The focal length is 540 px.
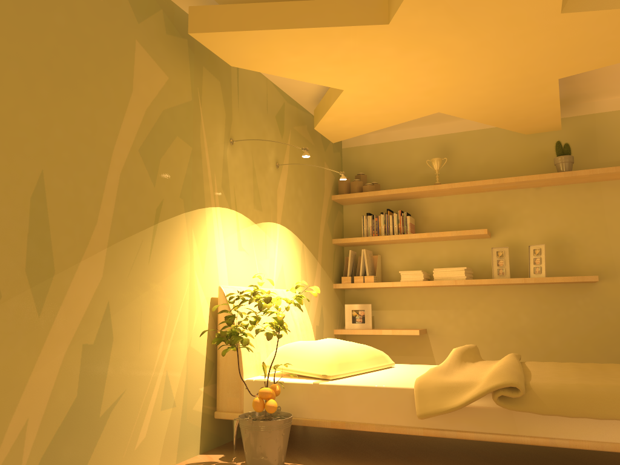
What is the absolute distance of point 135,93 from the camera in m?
2.57

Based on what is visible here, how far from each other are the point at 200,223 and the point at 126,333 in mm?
798

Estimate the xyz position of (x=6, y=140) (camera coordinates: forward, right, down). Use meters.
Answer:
(1.93, -1.09, -0.33)

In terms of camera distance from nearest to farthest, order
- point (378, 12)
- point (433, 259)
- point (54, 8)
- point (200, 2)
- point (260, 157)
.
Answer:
point (54, 8)
point (378, 12)
point (200, 2)
point (260, 157)
point (433, 259)

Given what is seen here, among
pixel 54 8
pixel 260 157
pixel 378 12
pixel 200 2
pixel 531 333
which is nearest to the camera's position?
pixel 54 8

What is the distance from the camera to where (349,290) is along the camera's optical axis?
5.01 metres

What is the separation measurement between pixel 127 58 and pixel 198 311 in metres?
1.33

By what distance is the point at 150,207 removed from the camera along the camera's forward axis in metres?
2.61

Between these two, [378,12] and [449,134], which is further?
[449,134]

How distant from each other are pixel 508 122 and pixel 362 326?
2058 millimetres

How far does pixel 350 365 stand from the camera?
2.98 meters

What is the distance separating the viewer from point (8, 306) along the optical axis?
1895 millimetres

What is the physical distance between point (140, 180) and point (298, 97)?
6.46 ft

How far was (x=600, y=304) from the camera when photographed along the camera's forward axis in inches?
164

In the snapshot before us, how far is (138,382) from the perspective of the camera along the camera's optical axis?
2.46 metres

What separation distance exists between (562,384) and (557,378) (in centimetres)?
22

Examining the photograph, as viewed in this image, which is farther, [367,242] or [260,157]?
[367,242]

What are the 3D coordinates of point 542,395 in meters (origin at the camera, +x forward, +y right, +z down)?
(2.25, 0.98, 0.69)

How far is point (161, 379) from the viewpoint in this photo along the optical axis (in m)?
2.60

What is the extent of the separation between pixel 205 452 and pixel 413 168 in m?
3.08

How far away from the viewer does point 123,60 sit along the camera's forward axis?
2507mm

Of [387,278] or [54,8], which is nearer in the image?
[54,8]

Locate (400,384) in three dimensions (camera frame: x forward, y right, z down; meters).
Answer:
(2.63, 0.44, 0.74)
